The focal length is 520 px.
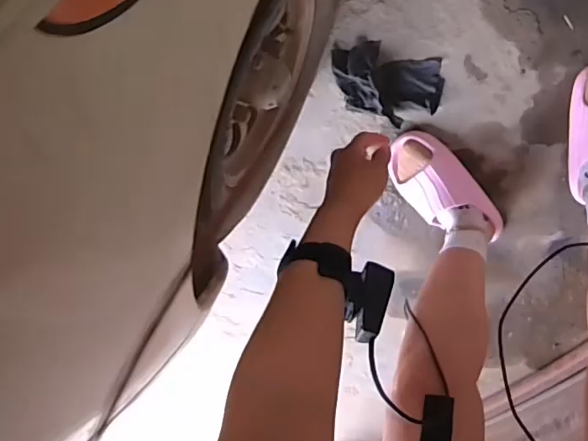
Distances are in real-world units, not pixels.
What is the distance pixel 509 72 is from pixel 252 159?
15.68 inches

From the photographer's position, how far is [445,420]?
50.9cm

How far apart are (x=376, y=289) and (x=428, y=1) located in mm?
455

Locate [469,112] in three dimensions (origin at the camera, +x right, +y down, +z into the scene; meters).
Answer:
(0.274, -0.168, 0.767)

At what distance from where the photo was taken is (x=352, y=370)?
4.208ft

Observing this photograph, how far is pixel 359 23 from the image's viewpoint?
0.740 m

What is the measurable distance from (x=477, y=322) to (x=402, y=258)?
347mm

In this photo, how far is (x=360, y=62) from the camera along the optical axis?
75.5 cm

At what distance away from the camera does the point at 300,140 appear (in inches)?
35.65

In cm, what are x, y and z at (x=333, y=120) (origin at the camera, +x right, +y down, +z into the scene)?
(6.6, -16.6, 85.7)

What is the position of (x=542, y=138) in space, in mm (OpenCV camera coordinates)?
(391, -124, 746)

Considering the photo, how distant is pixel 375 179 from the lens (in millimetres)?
530

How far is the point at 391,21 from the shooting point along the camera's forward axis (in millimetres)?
721

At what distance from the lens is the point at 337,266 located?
44.9cm

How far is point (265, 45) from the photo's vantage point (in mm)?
626
